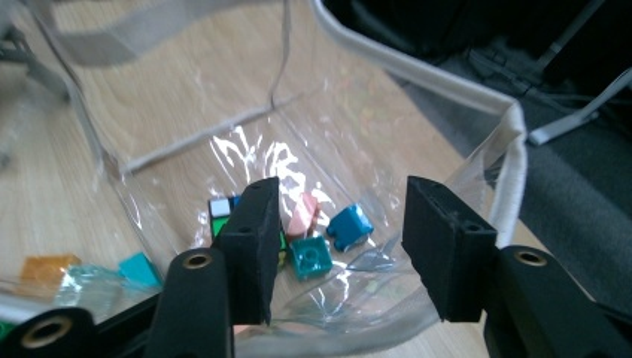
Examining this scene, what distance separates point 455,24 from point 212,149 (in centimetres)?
142.6

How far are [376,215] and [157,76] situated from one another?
0.316 meters

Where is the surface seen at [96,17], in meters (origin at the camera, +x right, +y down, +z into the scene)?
(-0.299, -0.221, 0.439)

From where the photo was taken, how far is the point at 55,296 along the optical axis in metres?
0.245

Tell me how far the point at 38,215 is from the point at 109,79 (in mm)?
182

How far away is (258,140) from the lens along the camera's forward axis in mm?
375

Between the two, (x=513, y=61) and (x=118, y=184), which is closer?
(x=118, y=184)

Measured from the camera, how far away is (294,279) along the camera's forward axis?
0.979ft

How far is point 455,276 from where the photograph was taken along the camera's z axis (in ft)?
0.240

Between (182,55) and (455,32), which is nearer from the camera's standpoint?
(182,55)

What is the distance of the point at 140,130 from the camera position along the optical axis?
35.6 centimetres

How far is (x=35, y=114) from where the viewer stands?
13.58 inches

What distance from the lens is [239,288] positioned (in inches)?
2.86

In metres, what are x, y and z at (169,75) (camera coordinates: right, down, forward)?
(-0.184, -0.131, 0.407)

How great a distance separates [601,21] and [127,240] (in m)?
1.981

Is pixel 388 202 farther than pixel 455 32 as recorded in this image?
No

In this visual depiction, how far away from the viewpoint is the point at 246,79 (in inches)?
16.74
